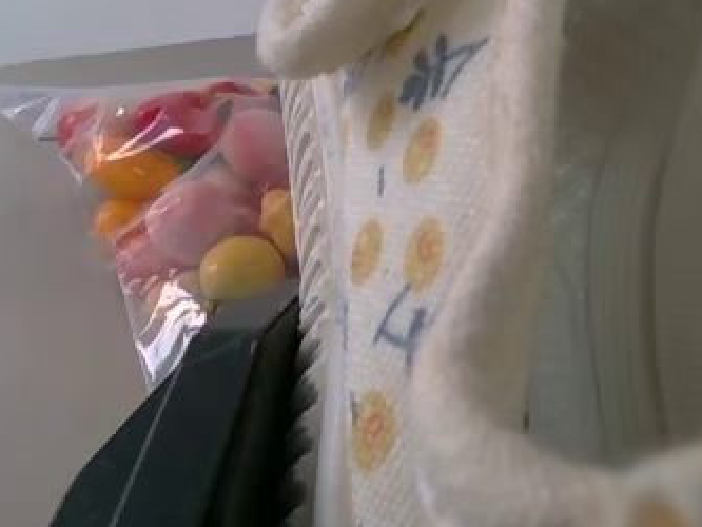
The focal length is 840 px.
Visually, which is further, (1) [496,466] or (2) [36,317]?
(2) [36,317]

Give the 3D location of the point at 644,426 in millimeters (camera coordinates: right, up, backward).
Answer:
(28, -16, -78)

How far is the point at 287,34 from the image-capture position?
85 millimetres

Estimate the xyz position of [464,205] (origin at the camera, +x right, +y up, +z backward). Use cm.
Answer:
(0.9, 0.5, -6.6)

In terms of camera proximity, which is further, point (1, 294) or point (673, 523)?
point (1, 294)

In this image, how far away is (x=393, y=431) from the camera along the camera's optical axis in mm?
64

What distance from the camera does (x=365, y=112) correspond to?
0.082 metres

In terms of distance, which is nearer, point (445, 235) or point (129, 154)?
point (445, 235)

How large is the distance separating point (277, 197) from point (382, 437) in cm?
24.7

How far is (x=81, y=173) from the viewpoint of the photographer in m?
0.371

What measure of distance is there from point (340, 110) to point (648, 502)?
0.051m

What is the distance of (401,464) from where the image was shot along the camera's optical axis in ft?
0.205

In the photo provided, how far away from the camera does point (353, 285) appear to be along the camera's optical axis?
73 millimetres

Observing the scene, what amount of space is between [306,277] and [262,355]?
0.015m

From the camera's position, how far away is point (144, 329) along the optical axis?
316 mm

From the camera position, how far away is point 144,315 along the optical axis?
0.317 m

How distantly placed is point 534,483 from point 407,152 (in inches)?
1.24

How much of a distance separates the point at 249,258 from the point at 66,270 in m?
0.105

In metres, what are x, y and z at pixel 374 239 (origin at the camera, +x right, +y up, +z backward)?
(0.002, 0.002, -0.074)

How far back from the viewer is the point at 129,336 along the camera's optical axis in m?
0.329
